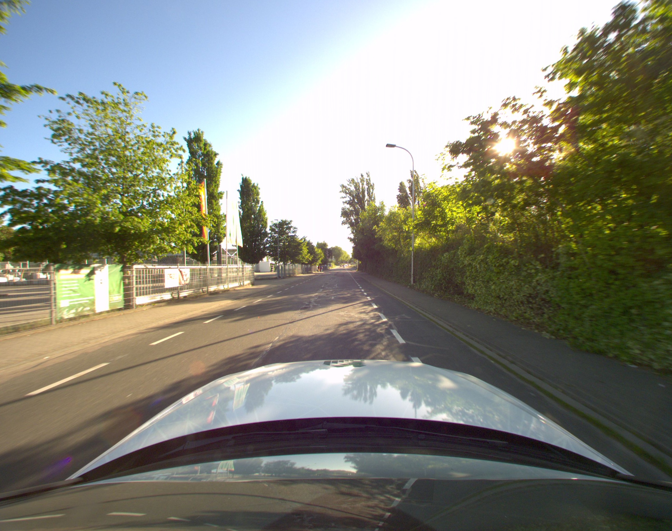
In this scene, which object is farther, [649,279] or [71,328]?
[71,328]

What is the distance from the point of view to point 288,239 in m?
34.4

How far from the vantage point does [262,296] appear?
1345 centimetres

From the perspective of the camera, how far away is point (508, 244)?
23.2 feet

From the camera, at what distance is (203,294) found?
13597mm

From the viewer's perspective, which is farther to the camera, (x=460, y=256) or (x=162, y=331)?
(x=460, y=256)

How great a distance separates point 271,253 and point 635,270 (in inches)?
1383

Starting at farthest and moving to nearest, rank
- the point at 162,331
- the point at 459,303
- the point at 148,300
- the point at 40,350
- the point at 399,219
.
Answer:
the point at 399,219
the point at 148,300
the point at 459,303
the point at 162,331
the point at 40,350

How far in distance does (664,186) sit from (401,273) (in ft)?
52.5

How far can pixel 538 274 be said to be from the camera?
575 centimetres

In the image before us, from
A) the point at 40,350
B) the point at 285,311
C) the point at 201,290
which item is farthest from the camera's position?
the point at 201,290

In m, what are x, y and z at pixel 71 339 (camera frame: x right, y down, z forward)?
(-5.88, 1.63, 5.50)

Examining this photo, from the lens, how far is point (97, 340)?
560 centimetres

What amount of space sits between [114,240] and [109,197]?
6.33 ft

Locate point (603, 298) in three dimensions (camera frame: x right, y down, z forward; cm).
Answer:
(447, 58, 428)

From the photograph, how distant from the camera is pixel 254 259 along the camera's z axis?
31.5 metres

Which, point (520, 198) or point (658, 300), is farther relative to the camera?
point (520, 198)

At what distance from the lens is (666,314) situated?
135 inches

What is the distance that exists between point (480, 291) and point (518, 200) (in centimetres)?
335

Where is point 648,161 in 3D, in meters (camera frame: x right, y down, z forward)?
(4.19, -1.38, 3.42)

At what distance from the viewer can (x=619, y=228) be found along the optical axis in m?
4.05

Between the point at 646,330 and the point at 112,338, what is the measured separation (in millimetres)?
9932

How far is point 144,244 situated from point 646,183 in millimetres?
12501
